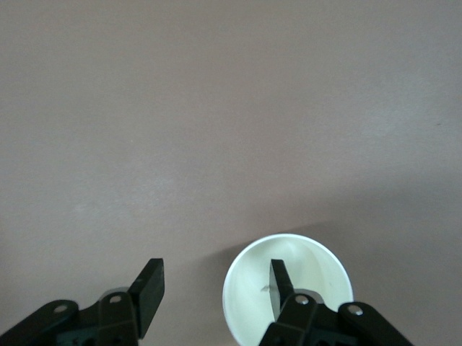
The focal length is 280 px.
Prompt: Is the cup @ <249, 289> leftward or rightward of the gripper?
(A) left (B) right
Response: B

Prompt: what's the forward distance to the cup @ <249, 289> from the fingertips along the gripper's pointing direction
(A) 14.4 cm (B) 7.2 cm
Response: B

